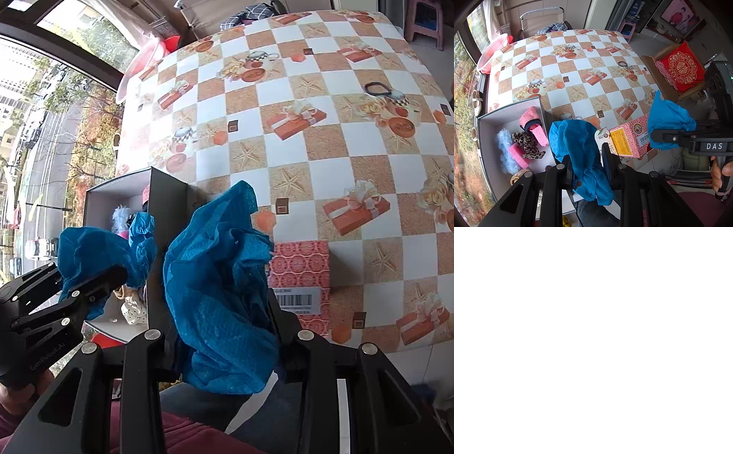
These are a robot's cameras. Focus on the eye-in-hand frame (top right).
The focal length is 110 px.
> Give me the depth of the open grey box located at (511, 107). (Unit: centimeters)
Around 22 cm
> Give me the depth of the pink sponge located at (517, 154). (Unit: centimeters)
Around 21 cm
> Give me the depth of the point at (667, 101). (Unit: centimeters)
Around 12 cm
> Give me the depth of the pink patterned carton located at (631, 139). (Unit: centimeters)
Around 20 cm
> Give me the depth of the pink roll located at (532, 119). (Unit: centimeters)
Around 25 cm
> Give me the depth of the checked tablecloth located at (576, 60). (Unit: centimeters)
Around 40 cm
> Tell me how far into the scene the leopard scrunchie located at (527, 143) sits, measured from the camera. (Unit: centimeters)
Around 23 cm
